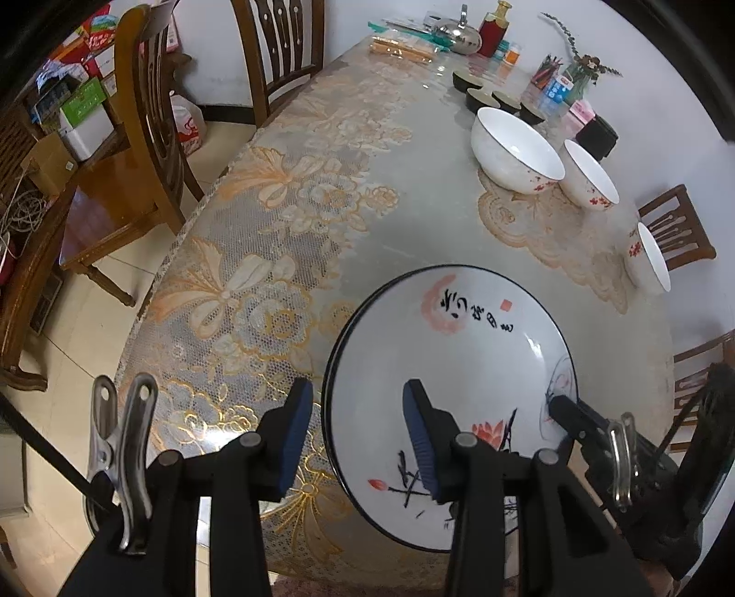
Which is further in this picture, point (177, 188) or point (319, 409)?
point (177, 188)

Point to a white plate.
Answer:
[459, 362]

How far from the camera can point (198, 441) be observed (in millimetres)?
157

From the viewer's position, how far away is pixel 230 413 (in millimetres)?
168

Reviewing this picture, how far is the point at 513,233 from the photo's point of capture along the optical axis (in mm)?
262

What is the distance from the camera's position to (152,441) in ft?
0.489

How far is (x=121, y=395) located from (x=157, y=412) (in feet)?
0.123

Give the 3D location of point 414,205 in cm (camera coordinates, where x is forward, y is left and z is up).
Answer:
(24.8, -5.5, 10.3)

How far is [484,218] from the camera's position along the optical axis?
0.260 m

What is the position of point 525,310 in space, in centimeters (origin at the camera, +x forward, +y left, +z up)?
(16.4, -11.4, 0.2)

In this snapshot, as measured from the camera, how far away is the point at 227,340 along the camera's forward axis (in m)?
0.183

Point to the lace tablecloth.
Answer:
[285, 193]

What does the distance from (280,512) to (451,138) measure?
0.432 m

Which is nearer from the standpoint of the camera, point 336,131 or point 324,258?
point 324,258

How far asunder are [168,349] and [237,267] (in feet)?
0.269

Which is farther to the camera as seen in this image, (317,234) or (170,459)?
(317,234)

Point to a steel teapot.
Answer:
(456, 34)

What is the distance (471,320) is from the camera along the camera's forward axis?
0.169 meters

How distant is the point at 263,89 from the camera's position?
2.046ft

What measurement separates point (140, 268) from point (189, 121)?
0.733m
